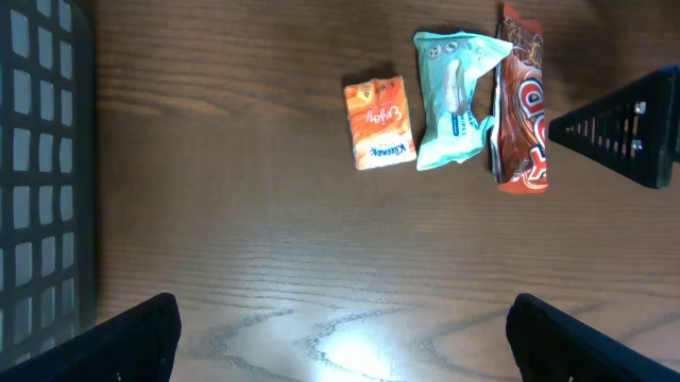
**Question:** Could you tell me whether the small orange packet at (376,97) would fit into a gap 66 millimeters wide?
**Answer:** Yes.

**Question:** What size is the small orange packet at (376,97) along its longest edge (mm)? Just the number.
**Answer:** 75

